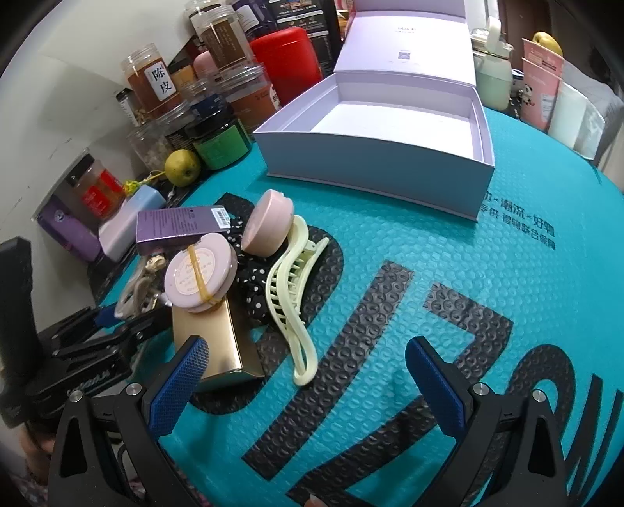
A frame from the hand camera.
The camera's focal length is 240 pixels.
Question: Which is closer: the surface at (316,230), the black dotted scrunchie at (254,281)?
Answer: The black dotted scrunchie at (254,281) is closest.

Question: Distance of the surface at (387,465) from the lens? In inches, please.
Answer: Around 3.9 in.

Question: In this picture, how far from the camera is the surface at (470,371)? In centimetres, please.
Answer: Roughly 11.5 cm from the viewpoint.

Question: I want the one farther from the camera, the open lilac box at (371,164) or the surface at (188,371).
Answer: The farther one is the open lilac box at (371,164).

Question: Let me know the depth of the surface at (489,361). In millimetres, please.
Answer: It's roughly 113 mm from the lens.

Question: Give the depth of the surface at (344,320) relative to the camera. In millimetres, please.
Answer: 155 mm from the camera.

